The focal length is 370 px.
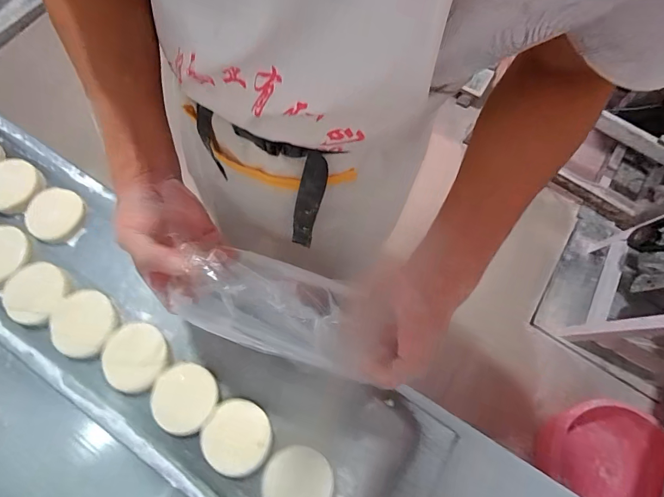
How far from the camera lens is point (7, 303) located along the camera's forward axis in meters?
0.49

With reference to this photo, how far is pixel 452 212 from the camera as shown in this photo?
39.3 centimetres

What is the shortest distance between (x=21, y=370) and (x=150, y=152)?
1.420ft

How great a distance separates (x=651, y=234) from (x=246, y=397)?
1.27m

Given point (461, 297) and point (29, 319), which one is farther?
point (29, 319)

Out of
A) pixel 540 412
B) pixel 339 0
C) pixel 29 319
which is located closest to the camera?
pixel 339 0

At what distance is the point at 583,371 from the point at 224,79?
168.9cm

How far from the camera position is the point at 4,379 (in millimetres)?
522

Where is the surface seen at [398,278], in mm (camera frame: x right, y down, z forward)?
(68, 31, 395)

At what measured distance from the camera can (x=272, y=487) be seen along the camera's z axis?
0.48 m

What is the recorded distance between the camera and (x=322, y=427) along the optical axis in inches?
20.35

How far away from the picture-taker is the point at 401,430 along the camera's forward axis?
0.53 meters

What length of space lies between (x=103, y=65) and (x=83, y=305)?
34.7 centimetres

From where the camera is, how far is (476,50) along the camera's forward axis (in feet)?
0.87

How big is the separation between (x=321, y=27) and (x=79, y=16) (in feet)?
0.83

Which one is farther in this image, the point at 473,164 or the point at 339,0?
the point at 473,164

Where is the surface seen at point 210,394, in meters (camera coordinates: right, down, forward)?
(-0.168, 0.199, 0.504)

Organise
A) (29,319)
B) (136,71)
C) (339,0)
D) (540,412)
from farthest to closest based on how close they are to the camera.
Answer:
(540,412) → (29,319) → (136,71) → (339,0)

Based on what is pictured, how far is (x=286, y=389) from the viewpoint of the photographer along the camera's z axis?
521 millimetres

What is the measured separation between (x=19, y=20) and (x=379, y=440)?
2.79m

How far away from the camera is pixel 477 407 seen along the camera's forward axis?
1515mm

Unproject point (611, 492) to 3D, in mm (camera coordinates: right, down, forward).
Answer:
(916, 805, 1314)

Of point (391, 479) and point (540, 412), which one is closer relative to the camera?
point (391, 479)
